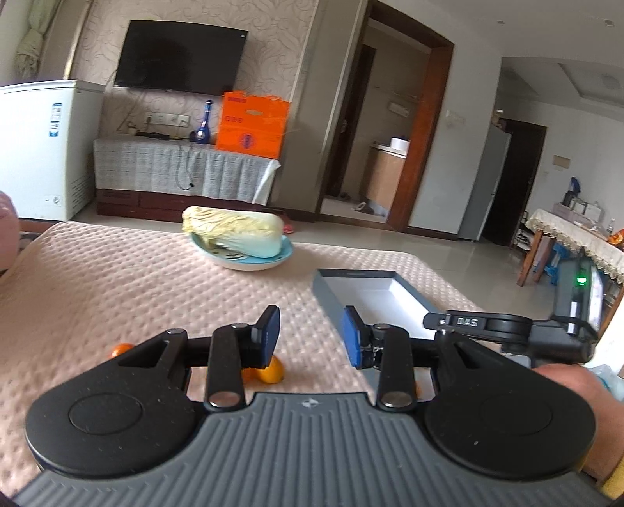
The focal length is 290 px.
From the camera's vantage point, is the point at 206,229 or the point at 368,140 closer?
the point at 206,229

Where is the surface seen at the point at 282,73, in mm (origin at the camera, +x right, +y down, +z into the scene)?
(-220, -1302, 1937)

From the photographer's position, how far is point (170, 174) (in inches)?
63.77

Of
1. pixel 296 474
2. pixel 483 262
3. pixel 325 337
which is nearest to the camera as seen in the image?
pixel 296 474

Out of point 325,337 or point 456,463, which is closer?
point 456,463

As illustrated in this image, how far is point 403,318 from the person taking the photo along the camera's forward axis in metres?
0.478

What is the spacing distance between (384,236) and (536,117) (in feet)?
11.454

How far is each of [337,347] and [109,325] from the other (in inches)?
12.00

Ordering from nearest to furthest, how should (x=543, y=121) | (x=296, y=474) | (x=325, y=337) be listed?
(x=296, y=474) < (x=325, y=337) < (x=543, y=121)

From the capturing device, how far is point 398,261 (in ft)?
2.430

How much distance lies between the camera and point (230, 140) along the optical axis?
168.0 centimetres

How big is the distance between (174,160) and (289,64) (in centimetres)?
113.5

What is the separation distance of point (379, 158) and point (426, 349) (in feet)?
11.948

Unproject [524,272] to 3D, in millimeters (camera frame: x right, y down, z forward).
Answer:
(2023, 263, 2214)

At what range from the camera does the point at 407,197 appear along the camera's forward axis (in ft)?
9.072

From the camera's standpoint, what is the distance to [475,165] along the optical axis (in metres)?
2.814

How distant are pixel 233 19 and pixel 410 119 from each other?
2.771 metres

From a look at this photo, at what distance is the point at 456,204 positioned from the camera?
297.0 centimetres

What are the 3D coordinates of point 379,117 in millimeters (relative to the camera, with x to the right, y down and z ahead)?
(891, -1674, 3487)

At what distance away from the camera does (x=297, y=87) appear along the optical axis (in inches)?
78.13

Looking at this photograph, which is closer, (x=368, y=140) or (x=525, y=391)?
(x=525, y=391)

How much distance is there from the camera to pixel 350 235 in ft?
8.025

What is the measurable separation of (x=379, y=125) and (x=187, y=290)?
12.089ft
